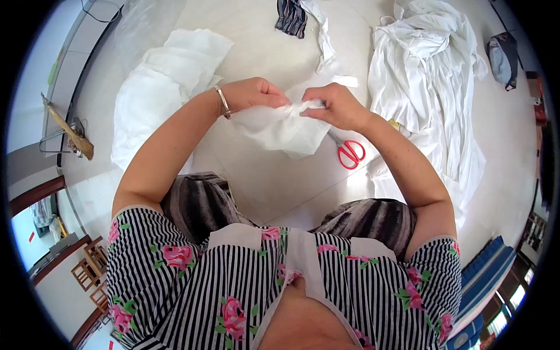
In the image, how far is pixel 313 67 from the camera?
55.0 centimetres

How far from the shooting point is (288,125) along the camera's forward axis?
320 millimetres

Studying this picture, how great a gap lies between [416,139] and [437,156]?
0.179 meters

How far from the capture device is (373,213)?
0.278m

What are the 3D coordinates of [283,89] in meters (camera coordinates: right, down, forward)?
(0.011, -0.258, 0.575)

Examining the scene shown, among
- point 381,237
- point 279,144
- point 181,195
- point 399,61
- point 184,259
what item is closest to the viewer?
point 184,259

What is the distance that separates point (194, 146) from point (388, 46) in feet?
2.333

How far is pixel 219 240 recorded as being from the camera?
0.737ft

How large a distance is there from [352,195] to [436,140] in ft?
1.463

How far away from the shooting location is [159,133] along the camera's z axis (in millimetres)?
243

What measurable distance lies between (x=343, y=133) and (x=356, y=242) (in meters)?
0.443

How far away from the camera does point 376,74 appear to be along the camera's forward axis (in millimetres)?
513

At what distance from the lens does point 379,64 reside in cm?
49.8

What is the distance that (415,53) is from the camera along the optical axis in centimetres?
41.8

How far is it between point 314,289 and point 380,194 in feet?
1.721

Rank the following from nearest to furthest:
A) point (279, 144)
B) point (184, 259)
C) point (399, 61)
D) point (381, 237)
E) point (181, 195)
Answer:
point (184, 259) → point (381, 237) → point (181, 195) → point (279, 144) → point (399, 61)

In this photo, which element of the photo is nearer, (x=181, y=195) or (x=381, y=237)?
(x=381, y=237)

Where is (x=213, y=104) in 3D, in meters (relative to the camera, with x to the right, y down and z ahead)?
(-0.109, -0.098, 0.266)

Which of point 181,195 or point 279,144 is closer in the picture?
point 181,195

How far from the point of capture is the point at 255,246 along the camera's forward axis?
23.1cm

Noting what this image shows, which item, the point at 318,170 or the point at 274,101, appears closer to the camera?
the point at 274,101

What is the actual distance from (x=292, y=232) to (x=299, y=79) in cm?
49.6

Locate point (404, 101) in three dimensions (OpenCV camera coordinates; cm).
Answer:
(44.4, -23.0, 49.8)
